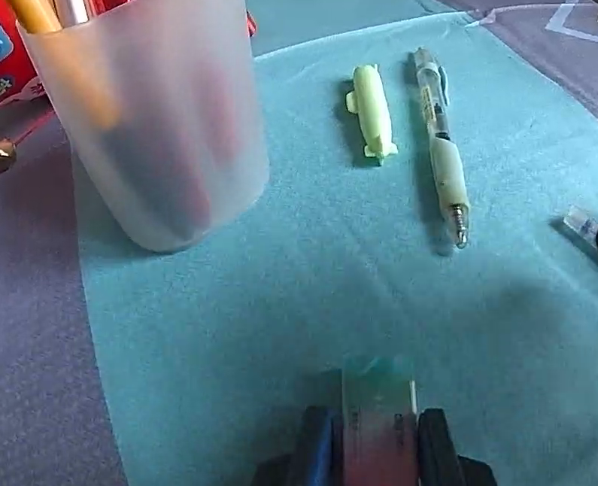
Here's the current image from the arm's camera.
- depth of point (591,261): 0.145 m.
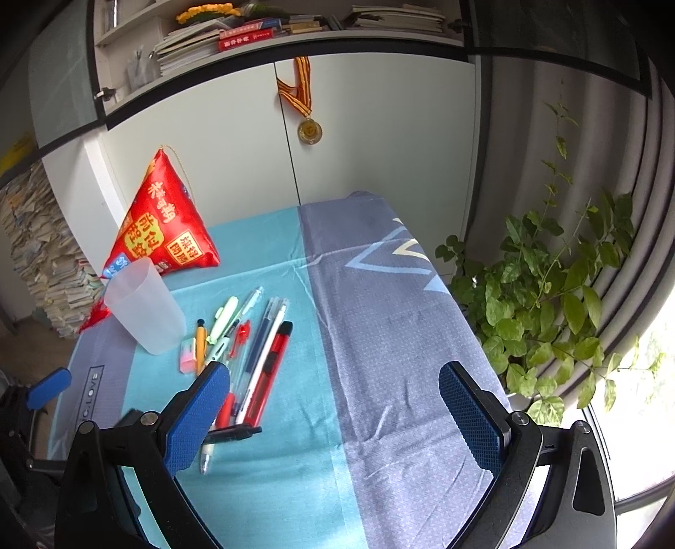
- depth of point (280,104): 0.490 m.
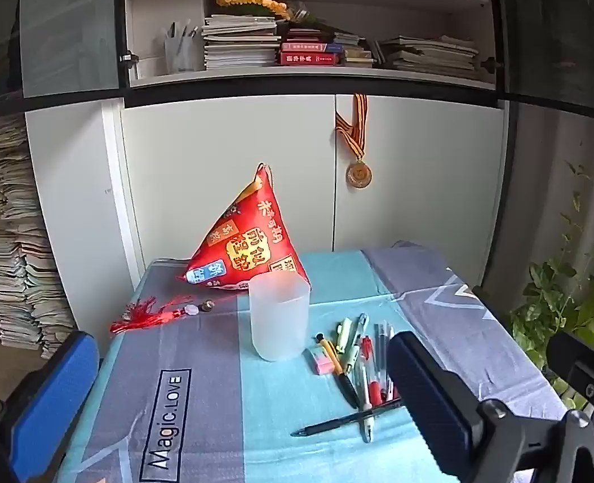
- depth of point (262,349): 0.418 m.
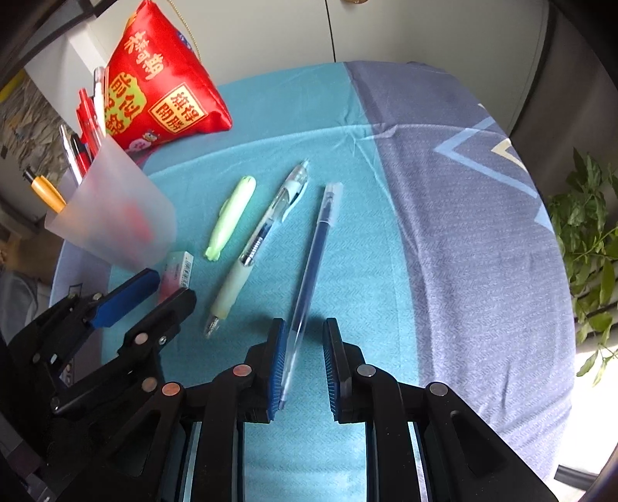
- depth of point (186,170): 0.195 m.
